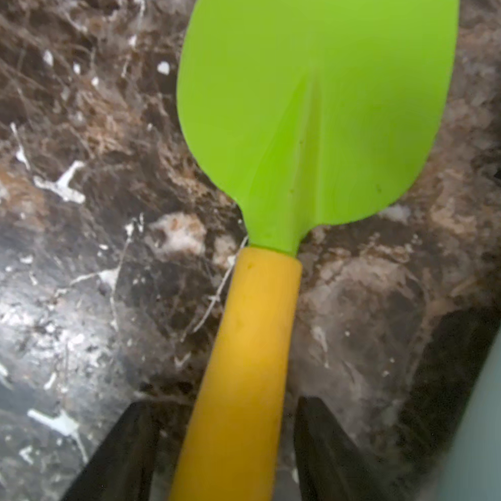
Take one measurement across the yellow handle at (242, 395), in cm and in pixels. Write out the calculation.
Actual span ≈ 2.0 cm
Edges: (201, 386), (282, 404)
Apparent span = √((282 − 201)² + (404 − 386)²) = 83 px
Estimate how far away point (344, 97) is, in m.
0.086
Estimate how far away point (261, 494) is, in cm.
7.6
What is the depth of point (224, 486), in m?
0.074
